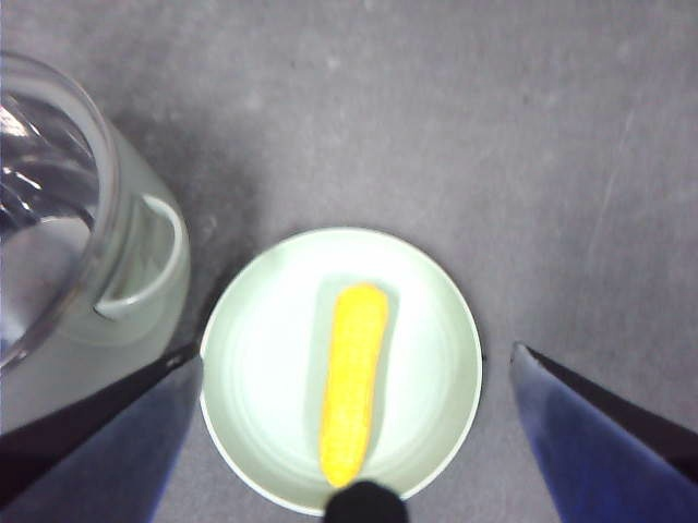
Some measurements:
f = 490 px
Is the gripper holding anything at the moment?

No, nothing

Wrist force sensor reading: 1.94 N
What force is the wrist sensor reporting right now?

The wrist sensor is reporting 1.94 N.

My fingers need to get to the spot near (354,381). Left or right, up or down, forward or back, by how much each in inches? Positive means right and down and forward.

[-0.1, 4.9, 6.4]

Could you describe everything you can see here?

A pale green plate with a long yellow object on it sits on a dark grey surface. To its left is part of a large clear-topped container with a pale handle. Blurry gripper fingers reach in from the lower left and lower right, and a dark shape pokes up at the bottom edge.

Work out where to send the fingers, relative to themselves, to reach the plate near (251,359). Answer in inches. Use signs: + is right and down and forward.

[-3.2, 5.2, 8.1]

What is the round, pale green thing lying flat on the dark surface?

A plate

